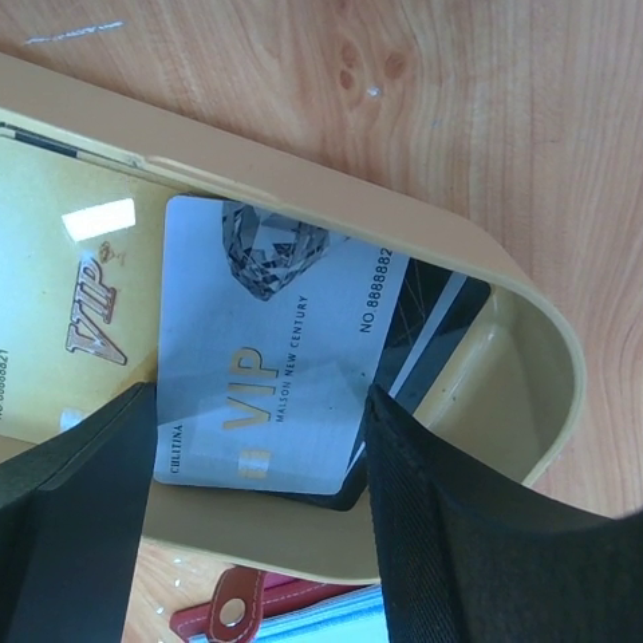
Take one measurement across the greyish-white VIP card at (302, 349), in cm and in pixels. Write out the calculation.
Actual size ~ 5.3 cm
Edge pixels: (159, 338), (380, 355)
Apparent size = sqrt((380 - 159)**2 + (355 - 338)**2) = 222 px
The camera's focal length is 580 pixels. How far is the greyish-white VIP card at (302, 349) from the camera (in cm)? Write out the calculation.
Distance = focal length * actual size / apparent size = 580 * 5.3 / 222 = 13.8 cm
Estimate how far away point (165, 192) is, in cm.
12.3
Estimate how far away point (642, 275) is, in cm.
16.1
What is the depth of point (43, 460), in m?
0.091
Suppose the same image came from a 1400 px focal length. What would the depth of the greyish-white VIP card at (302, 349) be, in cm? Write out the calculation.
Distance = focal length * actual size / apparent size = 1400 * 5.3 / 222 = 33.4 cm
